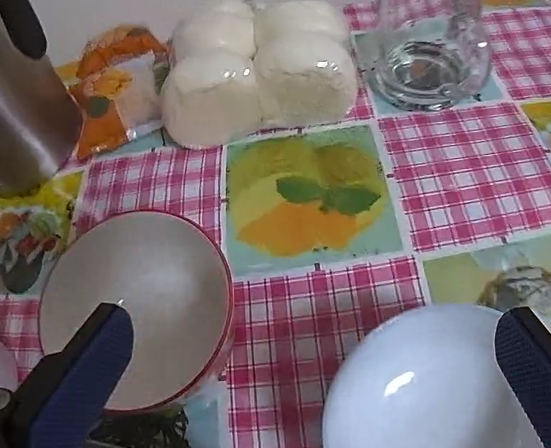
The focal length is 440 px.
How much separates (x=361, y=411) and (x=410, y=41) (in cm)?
24.9

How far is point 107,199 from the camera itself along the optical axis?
33.4 centimetres

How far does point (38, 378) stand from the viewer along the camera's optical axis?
0.079 m

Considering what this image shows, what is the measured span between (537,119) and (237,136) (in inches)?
9.70

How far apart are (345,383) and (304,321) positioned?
76 mm

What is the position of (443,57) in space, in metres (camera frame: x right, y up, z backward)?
(0.123, 0.121, -0.287)

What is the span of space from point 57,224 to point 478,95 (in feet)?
1.219

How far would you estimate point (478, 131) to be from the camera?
310 millimetres

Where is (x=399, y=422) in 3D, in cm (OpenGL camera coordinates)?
(6.1, -10.4, -20.3)

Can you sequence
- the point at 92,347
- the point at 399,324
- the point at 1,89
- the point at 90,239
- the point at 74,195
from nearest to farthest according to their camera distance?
the point at 92,347, the point at 399,324, the point at 90,239, the point at 1,89, the point at 74,195

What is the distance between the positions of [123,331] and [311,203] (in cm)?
21.0

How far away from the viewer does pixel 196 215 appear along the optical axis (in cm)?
31.0

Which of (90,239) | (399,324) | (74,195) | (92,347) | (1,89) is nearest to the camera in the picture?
(92,347)

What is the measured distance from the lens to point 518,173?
0.926 feet

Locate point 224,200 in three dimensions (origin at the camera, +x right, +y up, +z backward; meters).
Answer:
(-0.037, 0.017, -0.312)

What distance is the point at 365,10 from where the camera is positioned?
0.420 metres

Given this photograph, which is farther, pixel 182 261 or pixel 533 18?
pixel 533 18

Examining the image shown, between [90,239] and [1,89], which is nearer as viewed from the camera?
[90,239]

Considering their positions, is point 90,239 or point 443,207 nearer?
point 90,239

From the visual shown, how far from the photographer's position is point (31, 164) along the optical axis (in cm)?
34.5

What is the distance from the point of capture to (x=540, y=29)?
0.357 metres

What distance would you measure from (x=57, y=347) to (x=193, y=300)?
0.088m

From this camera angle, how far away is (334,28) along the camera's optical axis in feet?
1.003
